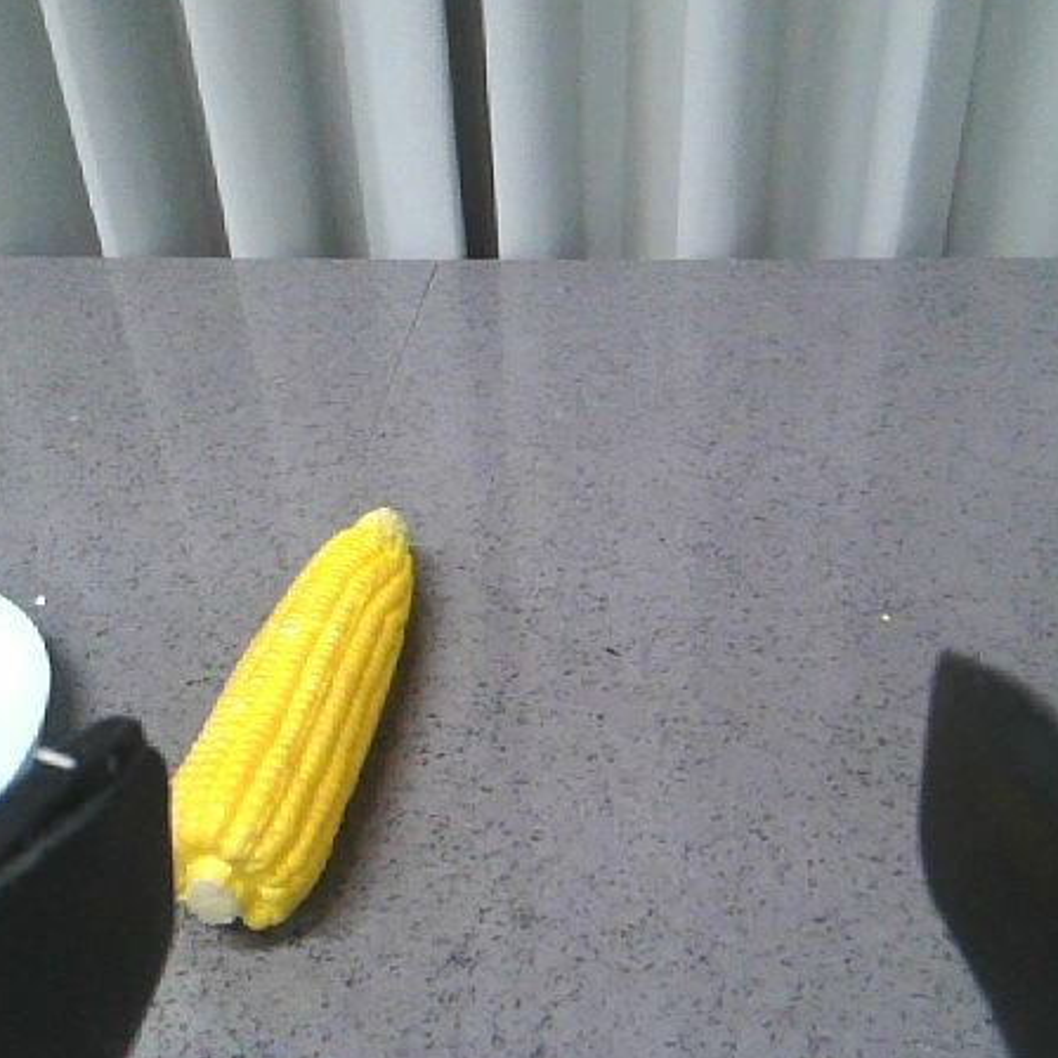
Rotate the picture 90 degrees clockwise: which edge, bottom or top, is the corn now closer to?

Top.

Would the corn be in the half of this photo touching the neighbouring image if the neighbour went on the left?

Yes.

